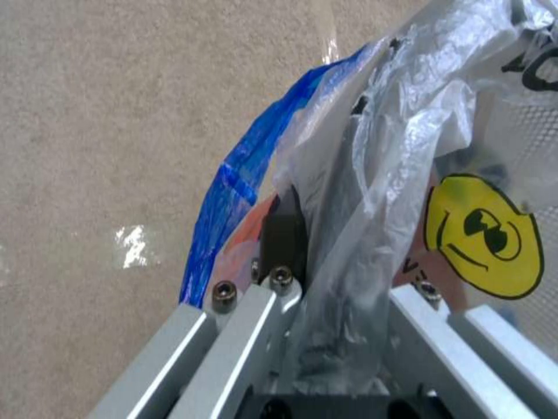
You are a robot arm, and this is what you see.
| Euclidean distance the surface at (143, 173) to the surface at (68, 194) (cm) | 9.2 |
| depth at the surface at (89, 127) (cm) | 39.2 |
| camera-to-surface at (299, 24) distance (cm) | 53.0 |
| the surface at (142, 288) vs the surface at (281, 37) closest | surface at (142, 288) |
| estimated depth of the surface at (68, 194) (cm) | 36.7 |
